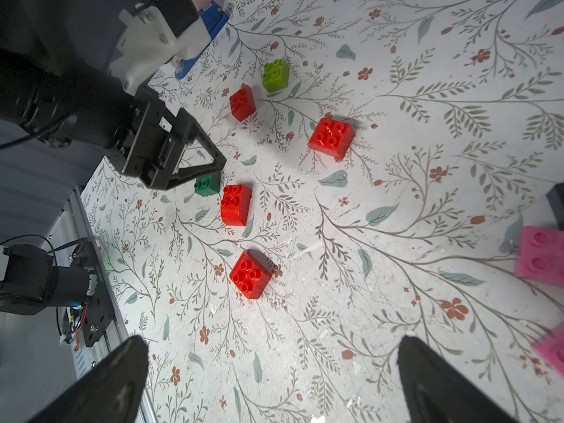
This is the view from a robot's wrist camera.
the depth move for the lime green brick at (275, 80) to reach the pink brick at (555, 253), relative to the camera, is closer
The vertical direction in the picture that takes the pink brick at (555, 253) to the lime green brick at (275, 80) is up.
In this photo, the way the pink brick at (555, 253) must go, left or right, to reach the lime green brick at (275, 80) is left.
